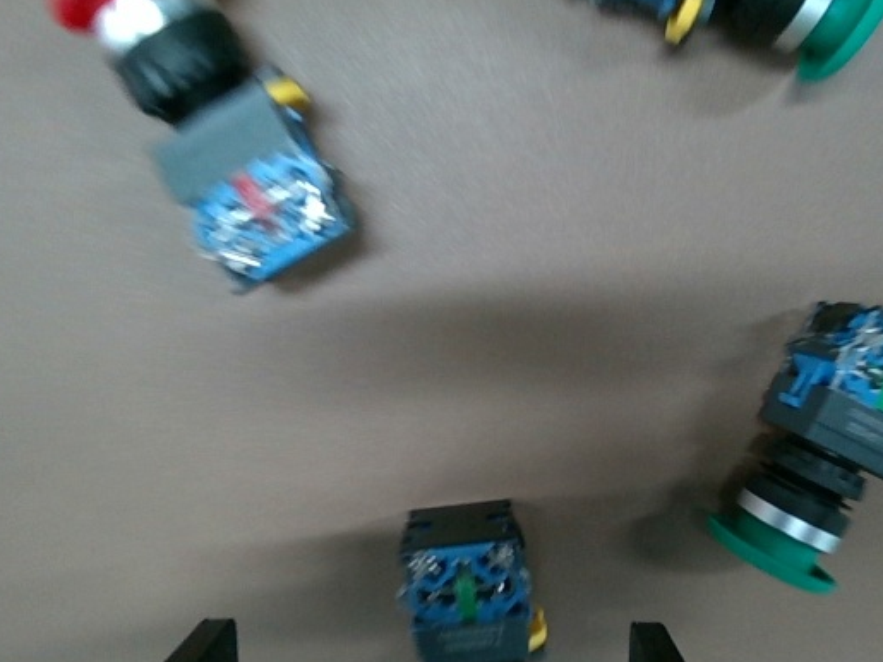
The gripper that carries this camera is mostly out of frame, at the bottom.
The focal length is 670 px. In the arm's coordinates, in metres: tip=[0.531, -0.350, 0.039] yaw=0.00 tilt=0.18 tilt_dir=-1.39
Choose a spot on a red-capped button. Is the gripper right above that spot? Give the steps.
Red-capped button: pixel (474, 626)
Spot straight below the gripper: (437, 582)
Offset right in the image ≈ 0.010 m
Offset up in the image ≈ -0.013 m
Image right, in the arm's axes = (cos(yaw), sin(yaw)) = (cos(0.00), sin(0.00)) = (1.000, 0.000)
Image up, in the arm's axes = (-sin(yaw), cos(yaw)) = (0.000, 1.000)
Move = offset right × image right + offset up × image up = 0.010 × (1.000, 0.000) + (-0.013) × (0.000, 1.000) = (0.010, -0.013) m
Target = tip + move = (0.531, -0.350) + (0.010, -0.013) = (0.541, -0.363) m
Distance to move = √(0.010² + (-0.013)²) = 0.016 m
Lined up (within 0.02 m)? 0.016 < 0.02, so yes
